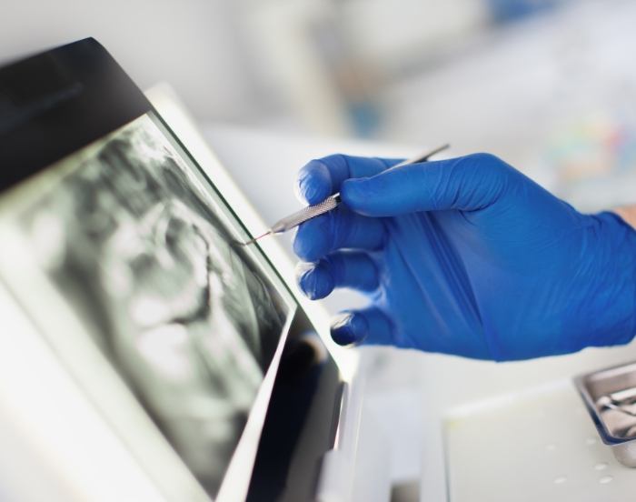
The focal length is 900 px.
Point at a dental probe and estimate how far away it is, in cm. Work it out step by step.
Location: (329, 202)
Edge pixels: (243, 244), (447, 144)
Apparent span = √((447 - 243)² + (244 - 144)²) = 227 px
Actual span ≈ 12.5 cm
Depth = focal length · actual span / apparent span = 900 · 12.5 / 227 = 49.6 cm
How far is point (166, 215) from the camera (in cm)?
44.6
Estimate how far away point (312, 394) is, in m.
0.518
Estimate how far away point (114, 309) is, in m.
0.388
